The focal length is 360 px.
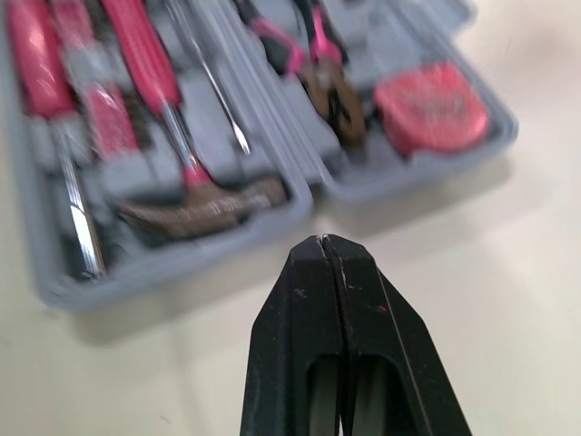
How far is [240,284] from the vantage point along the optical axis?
0.162 metres

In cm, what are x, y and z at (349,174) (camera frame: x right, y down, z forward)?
(3.0, -2.3, 18.4)

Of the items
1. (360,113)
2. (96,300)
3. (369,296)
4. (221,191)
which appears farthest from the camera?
(360,113)

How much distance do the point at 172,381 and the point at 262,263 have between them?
6.2 cm

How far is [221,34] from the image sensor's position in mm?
203

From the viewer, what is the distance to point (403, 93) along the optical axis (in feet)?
0.652

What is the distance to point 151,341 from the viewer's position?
0.149m

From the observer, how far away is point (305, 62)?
205 millimetres

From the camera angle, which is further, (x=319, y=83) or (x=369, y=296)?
(x=319, y=83)

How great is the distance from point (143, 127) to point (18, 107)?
6.2 cm

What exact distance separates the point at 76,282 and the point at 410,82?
0.199 metres

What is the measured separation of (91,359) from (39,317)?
3.0cm

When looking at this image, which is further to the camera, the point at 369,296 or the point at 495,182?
the point at 495,182

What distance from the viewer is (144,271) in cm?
14.7

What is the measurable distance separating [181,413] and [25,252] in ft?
0.334

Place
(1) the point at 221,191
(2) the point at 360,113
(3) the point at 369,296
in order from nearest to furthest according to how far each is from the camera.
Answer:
1. (3) the point at 369,296
2. (1) the point at 221,191
3. (2) the point at 360,113

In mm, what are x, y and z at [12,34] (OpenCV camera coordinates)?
(-155, -102, 193)

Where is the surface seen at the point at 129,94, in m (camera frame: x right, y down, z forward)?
(-0.088, -0.067, 0.189)

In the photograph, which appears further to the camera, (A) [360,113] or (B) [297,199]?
(A) [360,113]

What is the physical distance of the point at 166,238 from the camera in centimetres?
15.6

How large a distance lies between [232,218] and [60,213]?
80mm

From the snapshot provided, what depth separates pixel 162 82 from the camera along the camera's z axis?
0.187 m

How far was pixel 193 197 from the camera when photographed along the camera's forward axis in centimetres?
16.1
